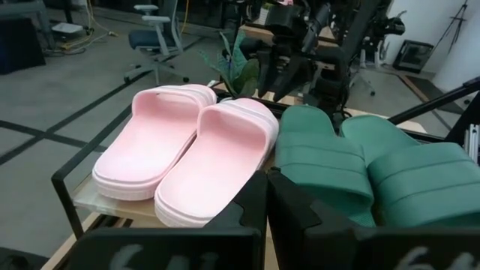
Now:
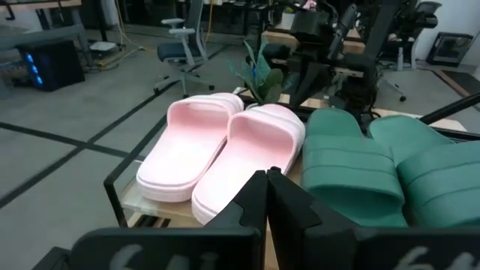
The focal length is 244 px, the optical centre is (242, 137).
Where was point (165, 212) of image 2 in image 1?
[124, 212]
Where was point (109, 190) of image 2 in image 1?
[59, 186]
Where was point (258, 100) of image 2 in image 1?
[232, 94]
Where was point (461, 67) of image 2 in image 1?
[422, 73]
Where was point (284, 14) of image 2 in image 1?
[262, 10]
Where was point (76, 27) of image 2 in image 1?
[35, 4]
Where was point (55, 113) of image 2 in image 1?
[8, 98]
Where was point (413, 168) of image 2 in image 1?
[383, 168]
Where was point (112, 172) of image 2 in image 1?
[64, 166]
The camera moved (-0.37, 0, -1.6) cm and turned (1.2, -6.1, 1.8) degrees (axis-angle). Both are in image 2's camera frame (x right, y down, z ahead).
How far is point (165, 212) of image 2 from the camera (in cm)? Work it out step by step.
Same point in image 1: (124, 212)
Lens distortion: small
With the camera's turn undone = (124, 212) rotated by (-1.2, 6.1, -1.8) degrees = (156, 217)
Shift in x = 156 - 165 = -9 px, too small to triangulate
Depth ~ 26.4 cm
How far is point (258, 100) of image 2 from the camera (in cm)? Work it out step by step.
Same point in image 1: (232, 94)
Lens distortion: small
With the camera's turn undone = (232, 94) rotated by (-1.2, 6.1, -1.8) degrees = (257, 99)
Shift in x = 257 - 258 = -1 px, too small to triangulate
Depth ~ 59.0 cm
